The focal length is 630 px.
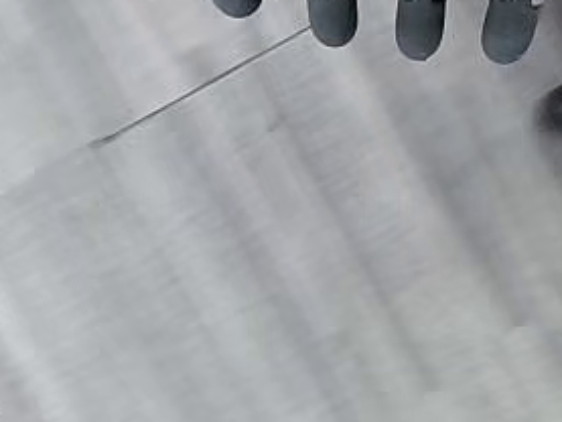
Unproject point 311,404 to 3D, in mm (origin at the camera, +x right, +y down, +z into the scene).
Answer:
(39, 239, 787)

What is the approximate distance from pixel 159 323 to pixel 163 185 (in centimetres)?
17.6

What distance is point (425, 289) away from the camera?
0.720 m

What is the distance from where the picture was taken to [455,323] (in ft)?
2.347

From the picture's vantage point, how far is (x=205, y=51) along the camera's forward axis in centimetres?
75.1

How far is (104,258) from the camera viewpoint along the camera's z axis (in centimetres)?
83.9

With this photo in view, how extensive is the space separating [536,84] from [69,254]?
0.604m

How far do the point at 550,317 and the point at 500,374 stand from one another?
0.294 ft

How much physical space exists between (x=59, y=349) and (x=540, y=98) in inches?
26.69

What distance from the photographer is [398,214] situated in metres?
0.715

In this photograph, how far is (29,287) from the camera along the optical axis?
879 millimetres

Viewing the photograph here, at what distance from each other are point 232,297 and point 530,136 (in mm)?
402

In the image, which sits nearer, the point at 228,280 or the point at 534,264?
the point at 534,264

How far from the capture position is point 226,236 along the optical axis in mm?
784

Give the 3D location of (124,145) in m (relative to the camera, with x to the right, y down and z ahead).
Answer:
(-0.185, -0.080, 0.803)

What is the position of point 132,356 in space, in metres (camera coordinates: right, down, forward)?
(-0.185, 0.185, 0.851)

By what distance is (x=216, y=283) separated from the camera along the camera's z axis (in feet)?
2.619

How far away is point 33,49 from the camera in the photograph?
0.815 meters

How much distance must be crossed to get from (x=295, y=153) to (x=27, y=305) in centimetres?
41.6

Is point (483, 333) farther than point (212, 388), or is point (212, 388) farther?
point (212, 388)

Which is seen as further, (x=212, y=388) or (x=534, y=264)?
(x=212, y=388)
